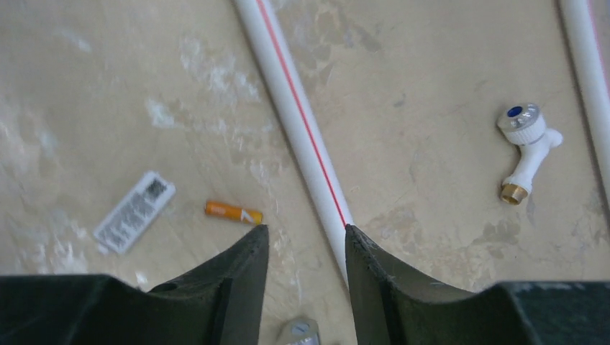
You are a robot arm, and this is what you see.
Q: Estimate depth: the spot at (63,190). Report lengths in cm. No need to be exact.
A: 20 cm.
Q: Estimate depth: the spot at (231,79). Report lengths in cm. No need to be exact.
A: 24 cm.
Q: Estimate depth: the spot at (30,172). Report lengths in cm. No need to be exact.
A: 20 cm.
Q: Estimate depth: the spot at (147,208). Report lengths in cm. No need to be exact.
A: 22 cm.
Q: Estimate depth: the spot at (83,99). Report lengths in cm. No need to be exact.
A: 21 cm.
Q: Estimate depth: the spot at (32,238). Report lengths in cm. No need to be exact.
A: 20 cm.
